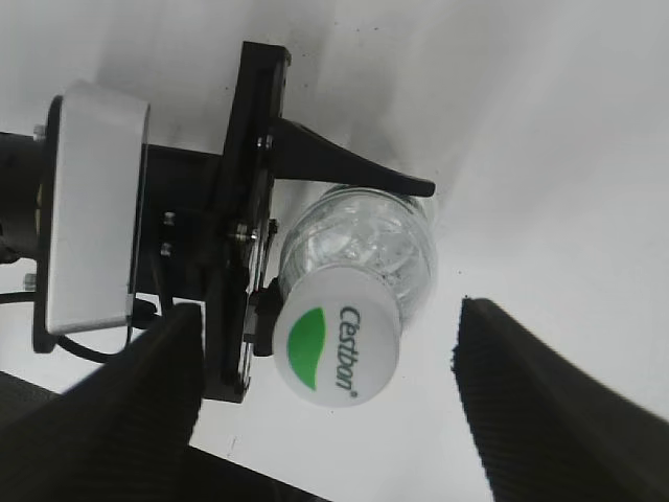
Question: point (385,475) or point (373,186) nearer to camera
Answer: point (373,186)

